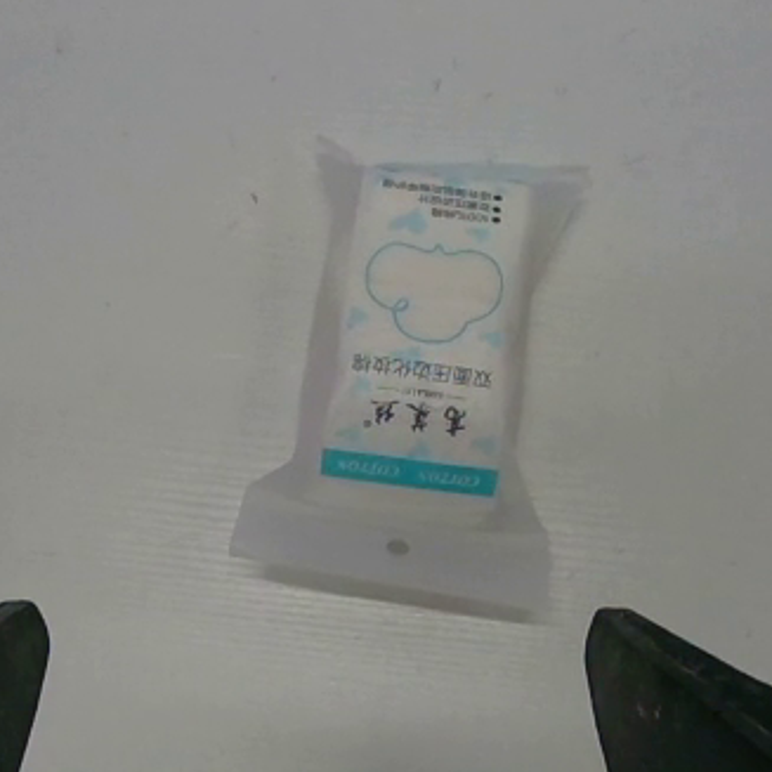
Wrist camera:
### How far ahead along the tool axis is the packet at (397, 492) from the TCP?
About 12.9 cm.

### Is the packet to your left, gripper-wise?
No.

